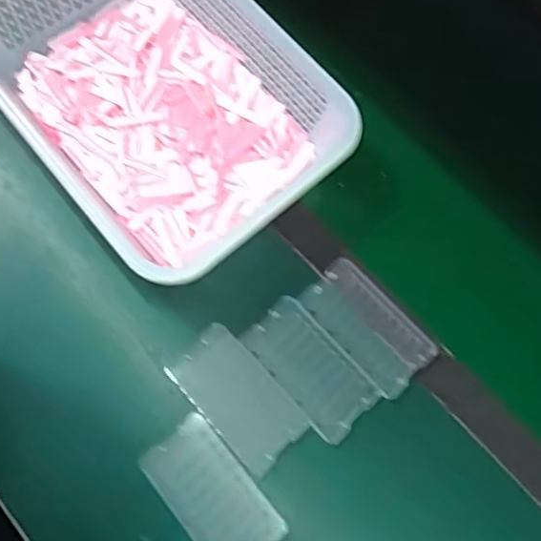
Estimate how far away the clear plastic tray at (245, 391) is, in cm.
53.7
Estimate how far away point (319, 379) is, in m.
0.539
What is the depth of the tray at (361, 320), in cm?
56.6
